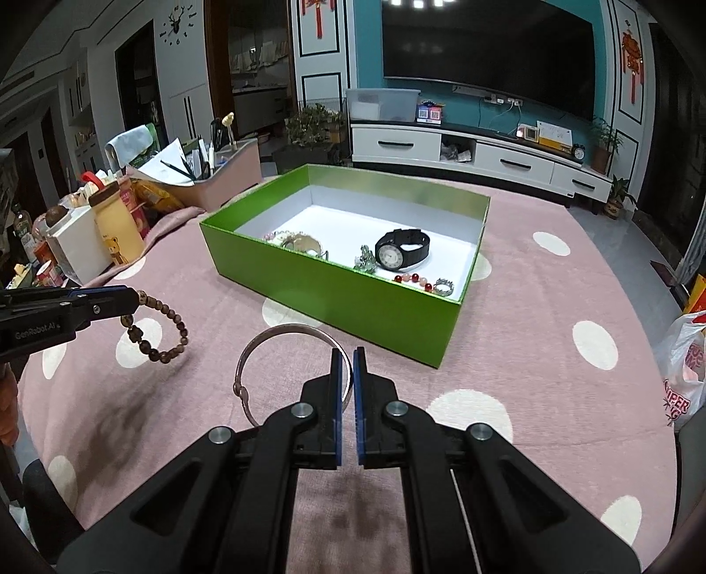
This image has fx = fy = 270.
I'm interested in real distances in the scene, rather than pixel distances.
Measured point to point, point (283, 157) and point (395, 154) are 2.5 feet apart.
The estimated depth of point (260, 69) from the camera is 9.5 feet.
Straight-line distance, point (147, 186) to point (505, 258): 2.0 feet.
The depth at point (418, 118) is 5.0 feet.
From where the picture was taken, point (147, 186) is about 1.2 feet away.
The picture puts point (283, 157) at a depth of 5.5 feet.
